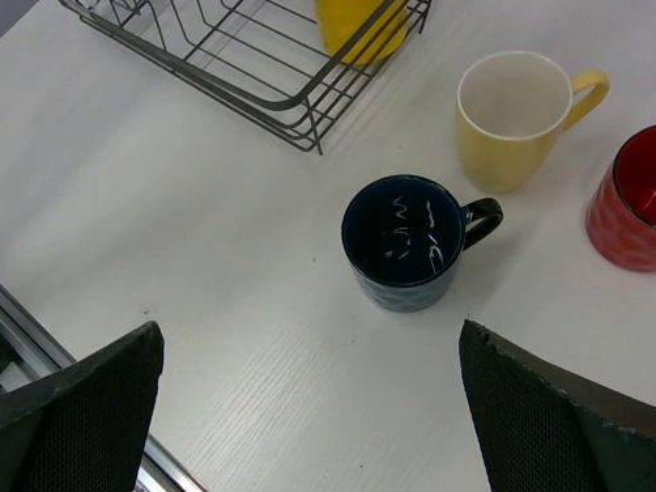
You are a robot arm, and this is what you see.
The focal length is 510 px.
<question>Point to the aluminium rail. (Use "missing" if it's out of view.)</question>
<answer>(18, 330)</answer>
<question>If I drew a straight line from the spot at (575, 410) to the spot at (420, 247), how long would it be in mm? Digits only.</question>
<answer>364</answer>
<question>Need to know if the spot at (310, 0) is further from the camera than the spot at (452, 342). (Y/N)</question>
<answer>Y.</answer>
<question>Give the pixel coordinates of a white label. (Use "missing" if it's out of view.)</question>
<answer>missing</answer>
